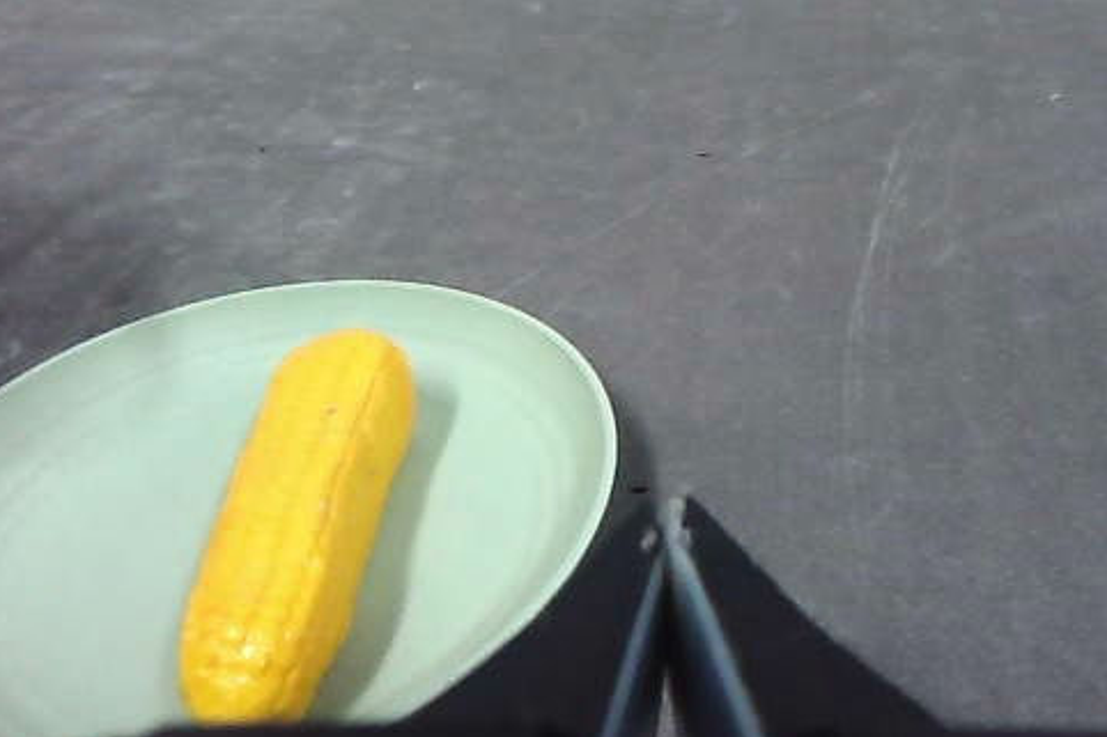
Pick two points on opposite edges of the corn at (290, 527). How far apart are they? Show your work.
True span: about 3.8 cm
Endpoints: (224, 504), (369, 555)
Apparent span = sqrt((369 - 224)^2 + (555 - 504)^2) = 154 px
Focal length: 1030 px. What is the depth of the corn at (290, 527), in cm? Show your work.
Depth = focal length * true span / apparent span = 1030 * 3.8 / 154 = 25.4 cm
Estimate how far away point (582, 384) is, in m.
0.323
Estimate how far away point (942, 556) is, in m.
0.289
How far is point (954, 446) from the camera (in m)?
0.327
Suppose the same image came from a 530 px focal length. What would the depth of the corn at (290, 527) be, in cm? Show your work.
Depth = focal length * true span / apparent span = 530 * 3.8 / 154 = 13.1 cm
